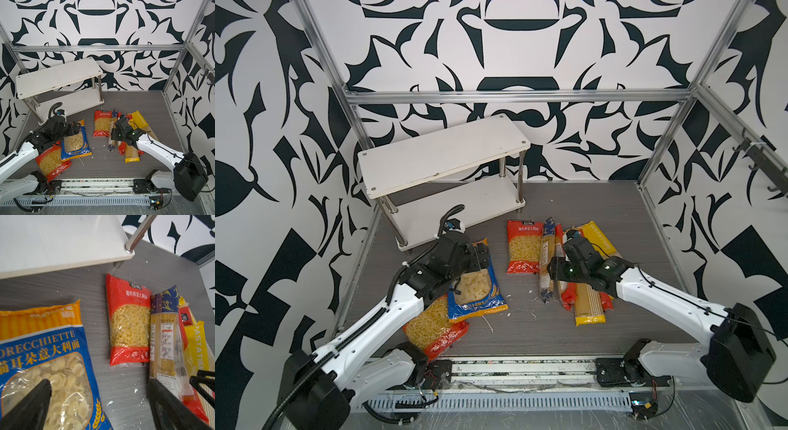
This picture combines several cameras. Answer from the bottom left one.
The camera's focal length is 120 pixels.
the blue orecchiette bag located at <33, 345> left or right of hand = Left.
the blue orecchiette bag located at <33, 345> depth value = 18.7 centimeters.
